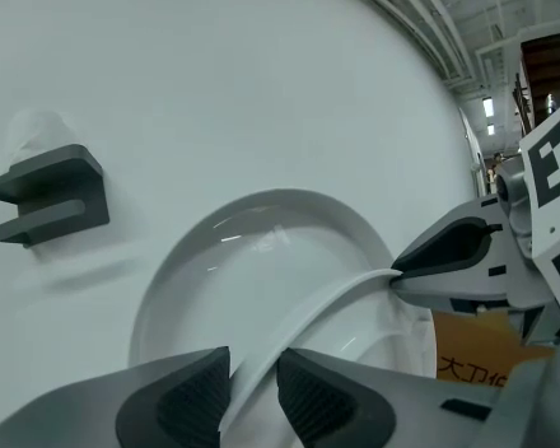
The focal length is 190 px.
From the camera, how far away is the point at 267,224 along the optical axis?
0.193 meters

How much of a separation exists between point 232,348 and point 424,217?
3.209 feet

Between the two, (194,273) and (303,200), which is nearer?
(194,273)

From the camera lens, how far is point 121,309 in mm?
232

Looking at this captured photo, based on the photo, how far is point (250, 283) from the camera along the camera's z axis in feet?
0.559

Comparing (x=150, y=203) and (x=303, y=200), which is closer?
(x=303, y=200)

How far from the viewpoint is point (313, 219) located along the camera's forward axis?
0.225m

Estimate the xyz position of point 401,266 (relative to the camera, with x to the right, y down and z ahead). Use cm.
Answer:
(12.1, 3.8, 17.3)

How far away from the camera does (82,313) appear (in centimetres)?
19.4

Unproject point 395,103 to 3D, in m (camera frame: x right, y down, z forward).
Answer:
(0.522, -0.551, 0.769)

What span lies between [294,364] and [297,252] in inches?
5.50

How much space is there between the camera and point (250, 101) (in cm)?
39.6

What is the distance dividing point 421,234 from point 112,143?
454 mm

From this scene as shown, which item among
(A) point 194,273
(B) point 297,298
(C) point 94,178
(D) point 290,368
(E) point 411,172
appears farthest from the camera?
(E) point 411,172

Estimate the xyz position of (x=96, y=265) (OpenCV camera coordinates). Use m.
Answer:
(-0.295, 0.056, 0.221)

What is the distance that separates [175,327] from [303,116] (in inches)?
20.42

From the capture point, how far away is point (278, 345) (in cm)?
9.0

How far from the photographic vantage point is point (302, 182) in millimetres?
448

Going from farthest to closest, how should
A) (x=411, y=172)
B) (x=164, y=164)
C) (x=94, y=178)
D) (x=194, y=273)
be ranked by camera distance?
(x=411, y=172) → (x=164, y=164) → (x=94, y=178) → (x=194, y=273)

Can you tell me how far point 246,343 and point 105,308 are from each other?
0.881ft

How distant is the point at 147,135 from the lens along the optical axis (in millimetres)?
284

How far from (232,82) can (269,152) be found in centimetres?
18.2

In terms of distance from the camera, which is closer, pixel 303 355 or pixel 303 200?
pixel 303 355
